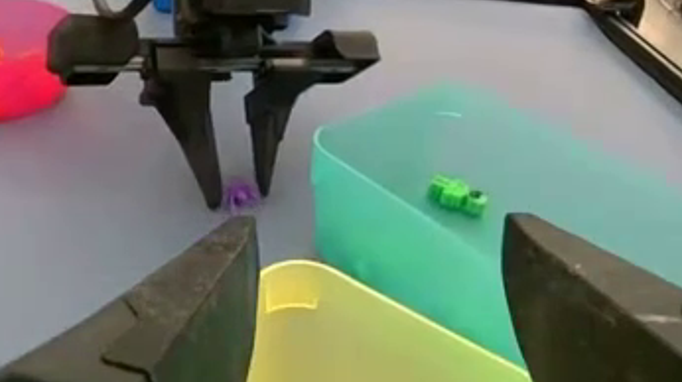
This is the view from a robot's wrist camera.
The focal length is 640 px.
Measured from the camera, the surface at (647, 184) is 323 mm away.
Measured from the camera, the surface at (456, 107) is 374 mm away.
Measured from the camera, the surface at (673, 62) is 608 mm away.
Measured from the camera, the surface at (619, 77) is 595 mm away.
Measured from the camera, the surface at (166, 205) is 344 mm away.
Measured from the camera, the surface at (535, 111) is 505 mm away.
